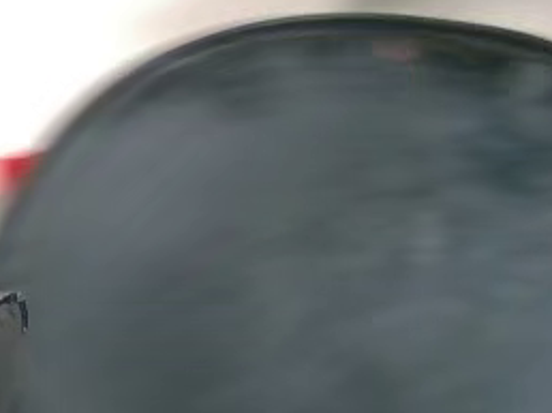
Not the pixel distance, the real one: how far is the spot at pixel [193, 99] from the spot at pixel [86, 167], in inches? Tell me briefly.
I'd say 1.5 in.
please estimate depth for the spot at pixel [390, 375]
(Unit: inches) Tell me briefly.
I'd estimate 7.2 in.
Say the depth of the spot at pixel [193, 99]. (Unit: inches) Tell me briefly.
About 9.3 in.
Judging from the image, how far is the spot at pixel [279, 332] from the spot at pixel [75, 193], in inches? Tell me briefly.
Straight line: 2.6 in.
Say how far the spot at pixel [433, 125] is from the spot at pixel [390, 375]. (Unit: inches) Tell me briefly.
roughly 3.1 in
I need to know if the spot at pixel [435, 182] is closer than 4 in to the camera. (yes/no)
No
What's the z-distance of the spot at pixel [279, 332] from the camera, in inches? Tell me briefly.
That's 7.5 in.
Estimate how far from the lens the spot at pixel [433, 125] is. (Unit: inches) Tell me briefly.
Its depth is about 9.1 in.
